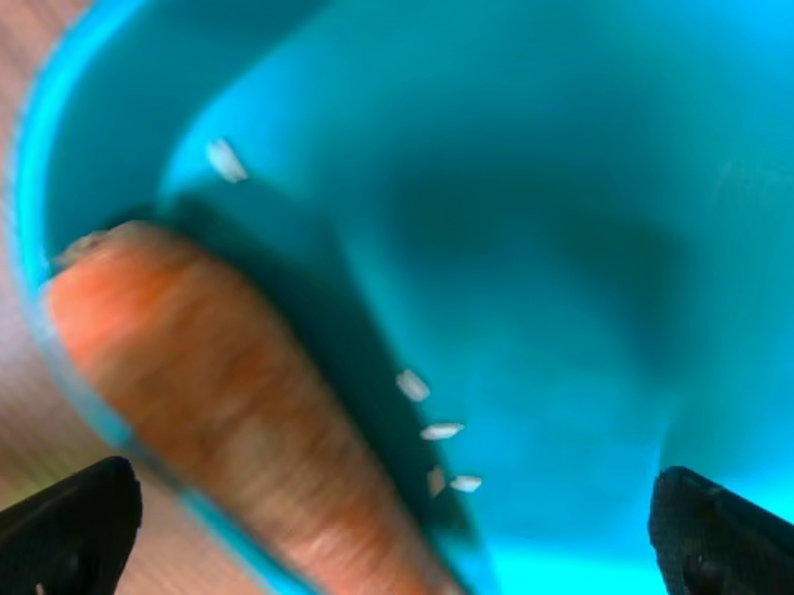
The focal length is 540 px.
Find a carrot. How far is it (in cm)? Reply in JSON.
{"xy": [184, 349], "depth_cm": 7.1}
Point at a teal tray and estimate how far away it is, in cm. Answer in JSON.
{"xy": [573, 212], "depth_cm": 8.2}
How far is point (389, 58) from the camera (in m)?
0.075
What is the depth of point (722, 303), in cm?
8.5
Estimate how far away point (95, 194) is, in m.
0.078
